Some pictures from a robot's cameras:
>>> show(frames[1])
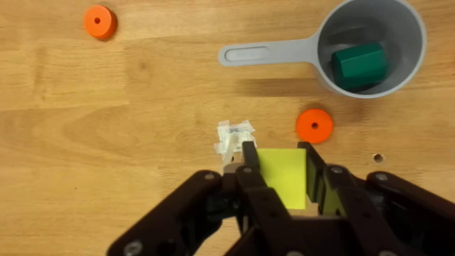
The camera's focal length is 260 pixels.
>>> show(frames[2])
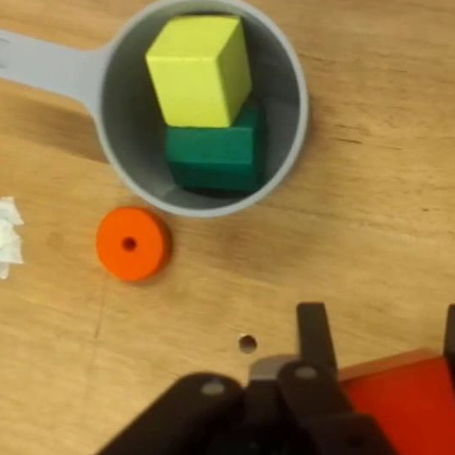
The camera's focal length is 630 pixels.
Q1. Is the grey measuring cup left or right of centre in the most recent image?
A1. Left.

